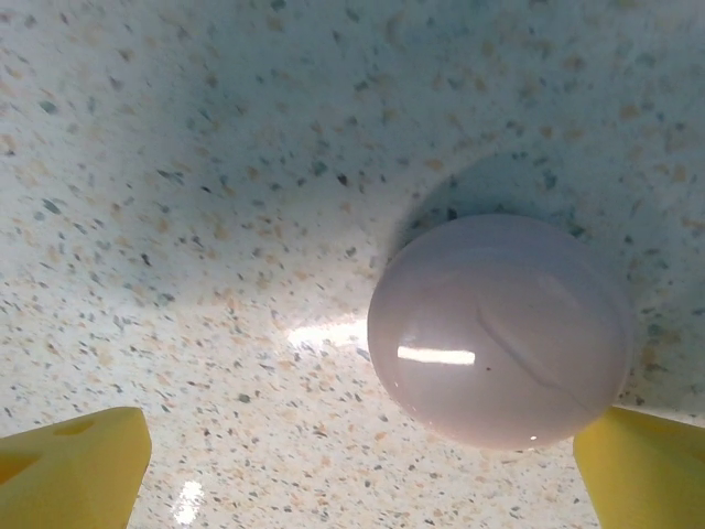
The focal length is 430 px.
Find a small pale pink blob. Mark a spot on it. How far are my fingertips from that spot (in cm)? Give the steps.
Where the fingertips would meet: pixel (360, 429), depth ≈ 9.3 cm
Small pale pink blob: pixel (500, 327), depth ≈ 7.6 cm
Forward = object depth − fingertip depth = 7.6 − 9.3 = -1.7 cm
Right of the fingertips ≈ 2.4 cm
Down from the fingertips ≈ -2.4 cm
Straight-line distance = √(forward² + right² + down²) = √((-1.7)² + 2.4² + (-2.4)²) = 3.8 cm
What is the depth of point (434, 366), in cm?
8.2
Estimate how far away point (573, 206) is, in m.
0.083
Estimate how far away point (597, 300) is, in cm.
7.3
